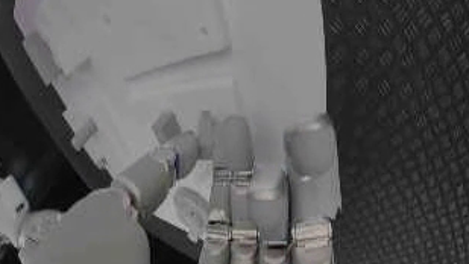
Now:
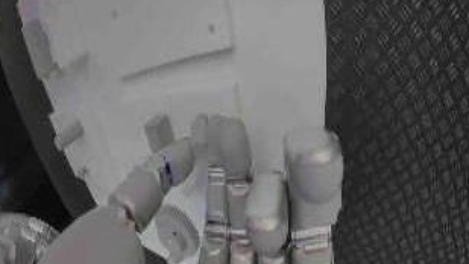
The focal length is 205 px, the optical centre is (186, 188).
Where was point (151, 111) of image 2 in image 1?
[157, 108]
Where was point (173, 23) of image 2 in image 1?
[166, 28]
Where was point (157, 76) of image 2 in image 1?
[158, 75]
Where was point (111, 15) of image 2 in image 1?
[105, 23]
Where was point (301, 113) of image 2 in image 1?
[302, 105]
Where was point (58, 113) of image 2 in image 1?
[71, 112]
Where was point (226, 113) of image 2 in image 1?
[228, 110]
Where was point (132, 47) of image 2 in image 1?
[131, 52]
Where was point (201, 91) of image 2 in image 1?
[201, 91]
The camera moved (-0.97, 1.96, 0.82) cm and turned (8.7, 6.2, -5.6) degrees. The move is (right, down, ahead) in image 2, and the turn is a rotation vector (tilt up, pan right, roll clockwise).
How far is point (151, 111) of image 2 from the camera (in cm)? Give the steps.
Same point in image 1: (157, 108)
Lens distortion: too large to triangulate
Depth: about 16.0 cm
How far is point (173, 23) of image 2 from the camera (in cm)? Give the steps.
Same point in image 1: (166, 28)
Lens distortion: too large to triangulate
Depth: about 11.1 cm
